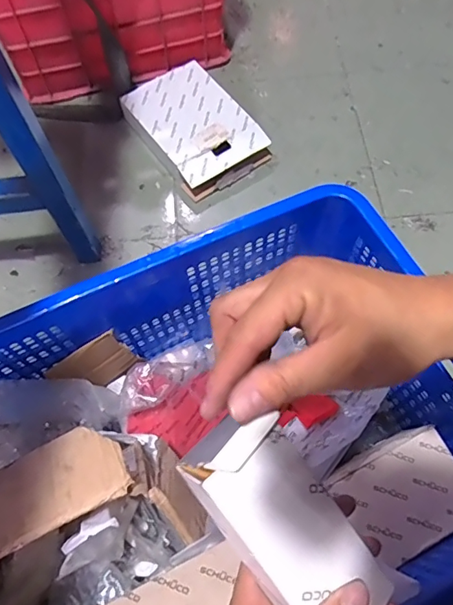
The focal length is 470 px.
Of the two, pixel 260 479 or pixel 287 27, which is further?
pixel 287 27

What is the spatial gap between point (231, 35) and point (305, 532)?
1223 mm

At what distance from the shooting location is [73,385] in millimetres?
600

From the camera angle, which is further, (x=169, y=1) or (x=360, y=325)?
(x=169, y=1)

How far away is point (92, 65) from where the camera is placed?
1.022 meters

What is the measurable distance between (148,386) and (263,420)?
1.047 ft

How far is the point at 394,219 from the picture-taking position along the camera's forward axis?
0.918m

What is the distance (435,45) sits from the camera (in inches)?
43.47

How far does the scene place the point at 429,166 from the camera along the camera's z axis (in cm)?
96.3

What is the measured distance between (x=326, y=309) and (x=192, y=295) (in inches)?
15.53

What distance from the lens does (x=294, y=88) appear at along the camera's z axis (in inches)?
42.27

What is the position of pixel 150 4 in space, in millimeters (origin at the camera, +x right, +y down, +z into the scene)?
(-154, -603, 958)

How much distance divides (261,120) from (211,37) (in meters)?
0.223

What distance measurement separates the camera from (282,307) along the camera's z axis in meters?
0.248

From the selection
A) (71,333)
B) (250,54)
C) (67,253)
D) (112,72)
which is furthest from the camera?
(250,54)

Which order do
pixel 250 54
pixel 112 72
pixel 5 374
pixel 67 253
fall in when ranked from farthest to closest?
pixel 250 54
pixel 112 72
pixel 67 253
pixel 5 374

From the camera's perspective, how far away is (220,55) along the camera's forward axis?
1106mm

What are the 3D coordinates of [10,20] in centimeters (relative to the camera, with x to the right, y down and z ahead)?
(-41.9, -54.5, 91.6)

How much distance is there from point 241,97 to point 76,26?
36.0 centimetres

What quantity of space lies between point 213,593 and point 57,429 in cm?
27.4

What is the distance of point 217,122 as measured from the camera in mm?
968

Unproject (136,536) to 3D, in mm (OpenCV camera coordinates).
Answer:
(-98, 257, 519)

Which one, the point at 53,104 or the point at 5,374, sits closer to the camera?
the point at 5,374
